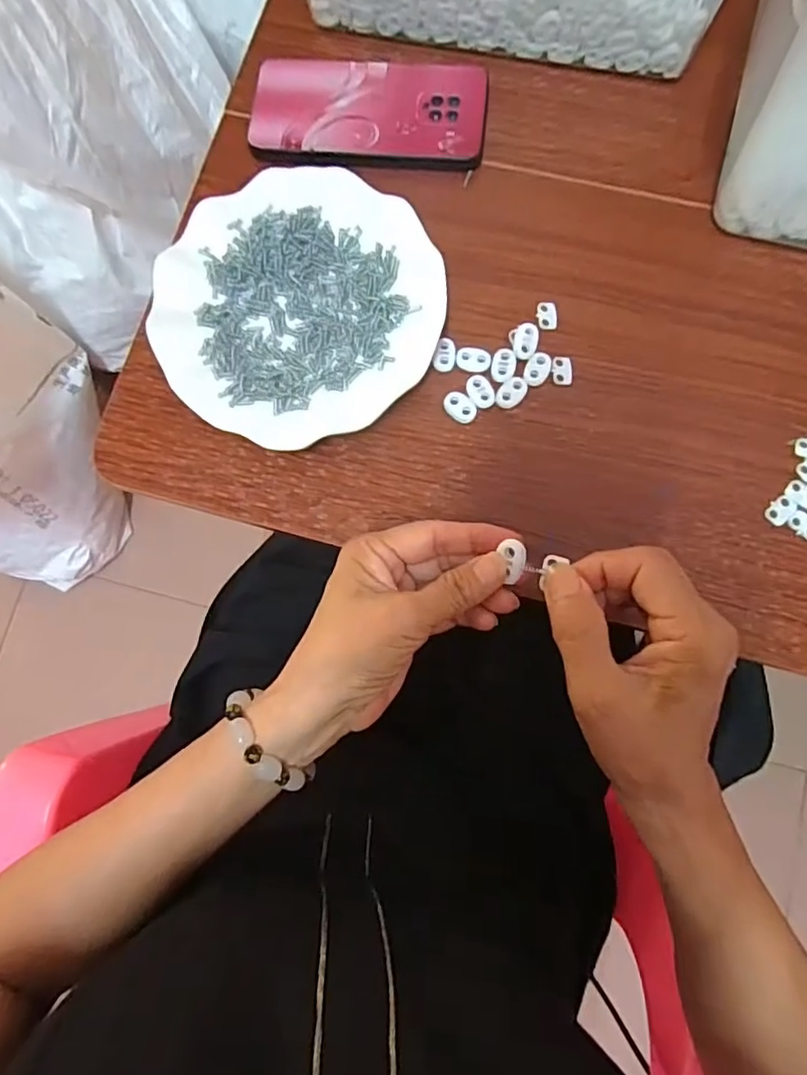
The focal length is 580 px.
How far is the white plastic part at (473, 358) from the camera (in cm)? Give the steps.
Edges: (455, 360), (491, 360)
Physical size across the line of sight ≈ 2.3 cm
Size in the image = 491 - 455 = 36 px
Depth = focal length * physical size / size in the image = 580 * 2.3 / 36 = 37.1 cm
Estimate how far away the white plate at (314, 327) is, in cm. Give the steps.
Edges: (148, 312), (447, 312)
Physical size across the line of sight ≈ 19.7 cm
Size in the image = 447 - 148 = 299 px
Depth = focal length * physical size / size in the image = 580 * 19.7 / 299 = 38.2 cm
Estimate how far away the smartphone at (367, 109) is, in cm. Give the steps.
Edges: (253, 103), (486, 118)
Physical size across the line of sight ≈ 16.7 cm
Size in the image = sqrt((486 - 253)^2 + (118 - 103)^2) = 233 px
Depth = focal length * physical size / size in the image = 580 * 16.7 / 233 = 41.6 cm
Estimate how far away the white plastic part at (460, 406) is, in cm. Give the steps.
Edges: (447, 394), (473, 421)
Physical size across the line of sight ≈ 2.4 cm
Size in the image = sqrt((473 - 447)^2 + (421 - 394)^2) = 37 px
Depth = focal length * physical size / size in the image = 580 * 2.4 / 37 = 37.6 cm
